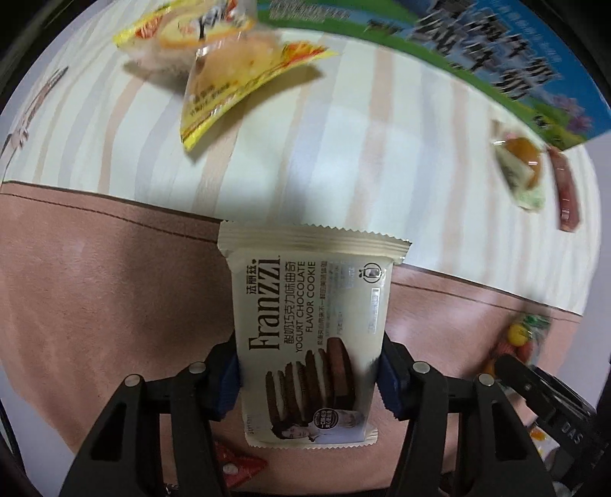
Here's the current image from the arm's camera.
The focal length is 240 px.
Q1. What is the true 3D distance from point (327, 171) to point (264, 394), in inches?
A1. 5.1

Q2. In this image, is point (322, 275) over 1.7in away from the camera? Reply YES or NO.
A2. YES

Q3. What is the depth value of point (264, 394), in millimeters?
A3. 83

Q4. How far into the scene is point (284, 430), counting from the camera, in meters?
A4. 0.082

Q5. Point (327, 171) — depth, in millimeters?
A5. 144

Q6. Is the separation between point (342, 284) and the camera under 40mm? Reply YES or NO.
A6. NO

